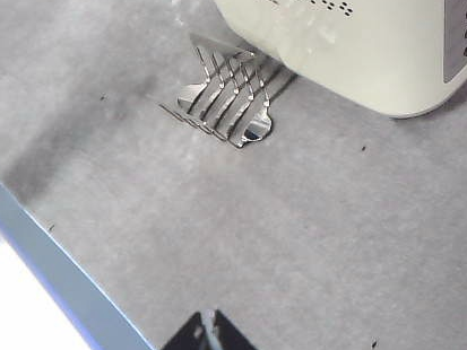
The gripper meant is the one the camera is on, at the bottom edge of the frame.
**What is the depth gap between the gripper fingertips and the toaster at <380, 25>, along the approach direction only (millimetres)? Answer in a sentence.**
In the pointing direction, the distance still to close between the jaws and the toaster at <380, 25> is 233 mm.

**How far left/right must the TCP travel to sit in line with the toaster at <380, 25> (millimetres)? Answer in a sentence.**
The lateral move that lines the hand up with the toaster at <380, 25> is 105 mm to the right.

**wrist view, how much up or down to line the jaws with the toaster at <380, 25> (millimetres)? Answer in a sentence.**
The TCP, moving up or down in the tool frame to center on the toaster at <380, 25>, needs to go 74 mm up.

